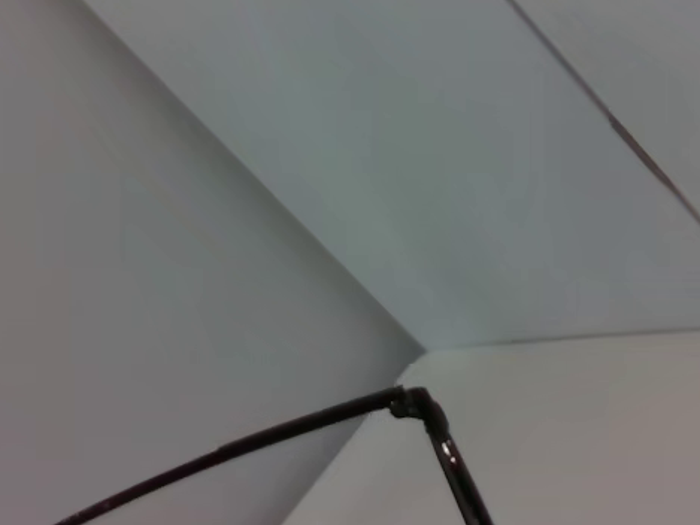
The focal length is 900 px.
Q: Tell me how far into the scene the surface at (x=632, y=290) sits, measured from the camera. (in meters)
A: 0.595 m.
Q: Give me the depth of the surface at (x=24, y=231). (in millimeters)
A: 715 mm.
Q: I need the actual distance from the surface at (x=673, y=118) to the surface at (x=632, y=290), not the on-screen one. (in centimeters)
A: 17.5 cm.
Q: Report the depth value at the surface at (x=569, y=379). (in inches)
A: 26.2 in.
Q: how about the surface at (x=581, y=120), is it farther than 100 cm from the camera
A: No.
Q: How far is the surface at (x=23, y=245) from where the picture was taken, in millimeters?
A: 715 mm.
